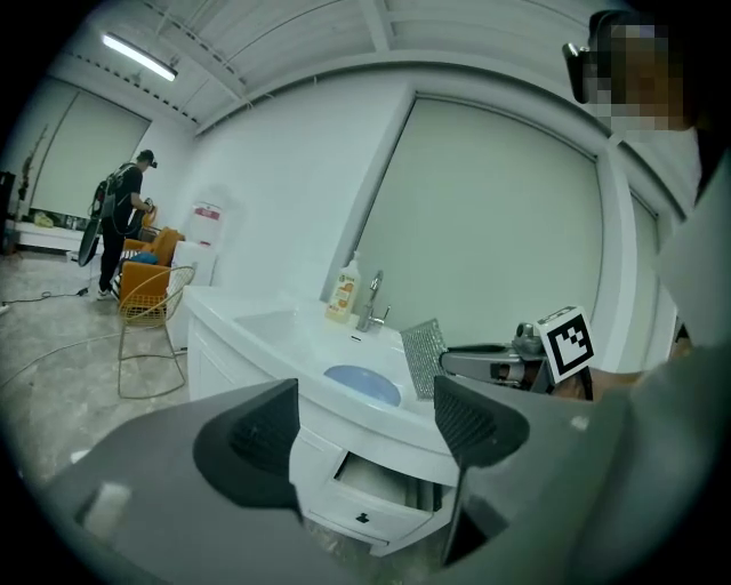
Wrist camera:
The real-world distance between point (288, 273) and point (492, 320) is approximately 1065 mm.
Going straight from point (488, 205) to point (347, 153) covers 826 mm.
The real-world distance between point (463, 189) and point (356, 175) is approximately 582 mm.
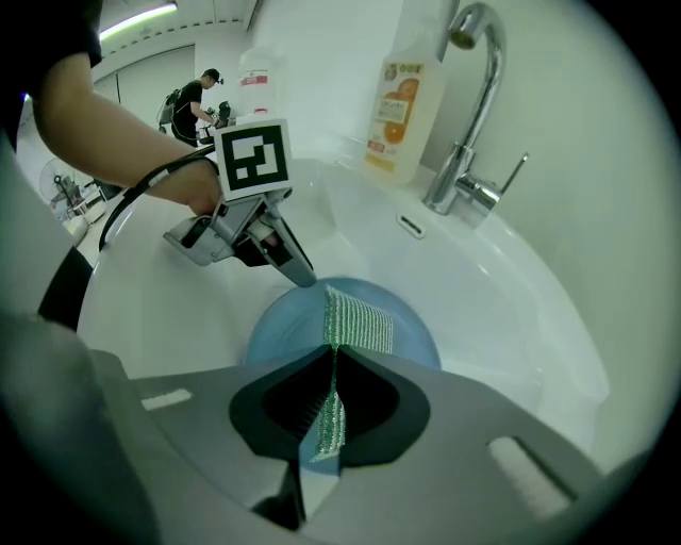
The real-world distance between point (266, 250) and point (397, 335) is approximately 205 mm.
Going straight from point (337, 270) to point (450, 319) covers 203 mm.
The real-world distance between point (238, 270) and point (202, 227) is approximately 133 mm.
